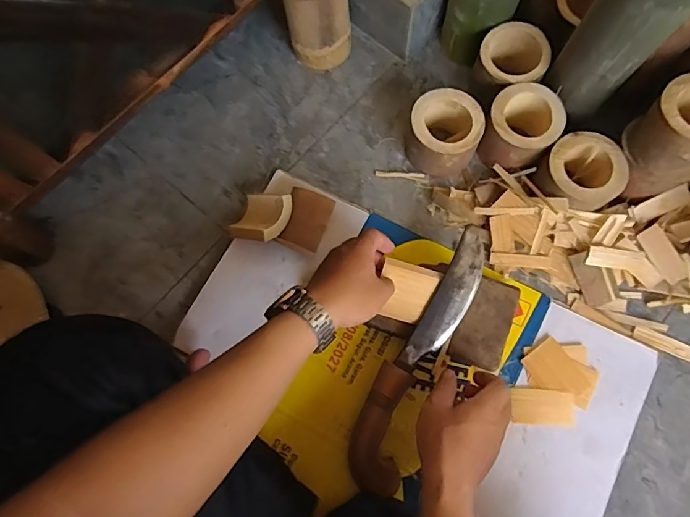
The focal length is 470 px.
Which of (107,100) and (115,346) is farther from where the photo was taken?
(107,100)

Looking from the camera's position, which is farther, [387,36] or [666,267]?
[387,36]

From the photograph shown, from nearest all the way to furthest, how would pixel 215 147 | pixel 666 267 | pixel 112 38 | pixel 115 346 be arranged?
1. pixel 115 346
2. pixel 112 38
3. pixel 666 267
4. pixel 215 147

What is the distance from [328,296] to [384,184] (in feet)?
0.878

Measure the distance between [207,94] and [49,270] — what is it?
1.089 feet

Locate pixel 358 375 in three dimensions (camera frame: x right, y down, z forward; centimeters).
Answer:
(1.7, 14.5, 57.3)

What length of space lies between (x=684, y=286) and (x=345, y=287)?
44.3 cm

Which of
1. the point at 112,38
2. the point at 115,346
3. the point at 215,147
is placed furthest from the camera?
the point at 215,147

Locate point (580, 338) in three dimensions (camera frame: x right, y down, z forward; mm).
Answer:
(290, 98, 576)

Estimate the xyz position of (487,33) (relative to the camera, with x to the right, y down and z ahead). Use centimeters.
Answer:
(19.1, -30.1, 63.9)

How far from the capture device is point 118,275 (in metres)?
0.622

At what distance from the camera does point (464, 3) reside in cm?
62.2

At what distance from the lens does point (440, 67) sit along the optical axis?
0.715 m

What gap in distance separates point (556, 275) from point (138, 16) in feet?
1.912

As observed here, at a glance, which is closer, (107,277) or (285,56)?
(107,277)

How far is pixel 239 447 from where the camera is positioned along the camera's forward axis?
0.375 meters

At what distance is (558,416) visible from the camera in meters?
0.549

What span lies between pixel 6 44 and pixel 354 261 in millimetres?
377

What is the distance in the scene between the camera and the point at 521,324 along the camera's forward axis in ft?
1.921

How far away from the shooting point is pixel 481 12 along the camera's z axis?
0.612 meters

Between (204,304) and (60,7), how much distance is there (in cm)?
34.4

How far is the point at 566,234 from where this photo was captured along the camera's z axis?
0.592 m

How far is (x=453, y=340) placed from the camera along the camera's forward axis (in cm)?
55.4
